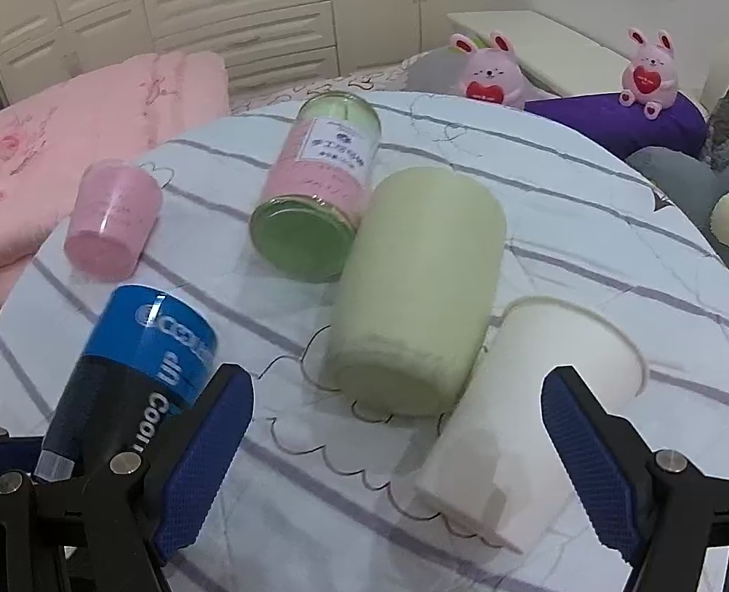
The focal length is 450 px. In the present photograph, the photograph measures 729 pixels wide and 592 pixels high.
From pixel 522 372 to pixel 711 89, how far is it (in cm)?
92.9

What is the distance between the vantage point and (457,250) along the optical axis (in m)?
0.195

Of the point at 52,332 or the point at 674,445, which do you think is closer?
the point at 674,445

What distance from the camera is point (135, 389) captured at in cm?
16.8

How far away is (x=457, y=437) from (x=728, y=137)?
34.81 inches

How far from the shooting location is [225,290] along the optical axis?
0.910 ft

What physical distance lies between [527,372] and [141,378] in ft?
0.504

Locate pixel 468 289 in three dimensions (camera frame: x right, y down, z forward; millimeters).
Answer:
(45, -3, 190)

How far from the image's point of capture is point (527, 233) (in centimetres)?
28.3

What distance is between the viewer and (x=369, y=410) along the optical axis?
0.214m

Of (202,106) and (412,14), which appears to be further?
(412,14)

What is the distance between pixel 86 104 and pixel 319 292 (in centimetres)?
114.5

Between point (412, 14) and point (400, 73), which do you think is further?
point (412, 14)

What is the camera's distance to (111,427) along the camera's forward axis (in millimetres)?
157

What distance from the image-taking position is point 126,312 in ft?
0.611

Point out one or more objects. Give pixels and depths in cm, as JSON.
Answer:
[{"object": "pale green cup", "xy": [411, 296], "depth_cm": 18.3}, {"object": "small pink cup", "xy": [113, 223], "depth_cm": 26.5}, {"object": "white paper cup", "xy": [520, 434], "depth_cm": 14.3}, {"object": "pink-labelled jar", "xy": [316, 194], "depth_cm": 23.5}]

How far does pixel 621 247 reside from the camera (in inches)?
10.44

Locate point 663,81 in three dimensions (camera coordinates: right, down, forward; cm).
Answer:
(54.3, -38.1, 61.5)
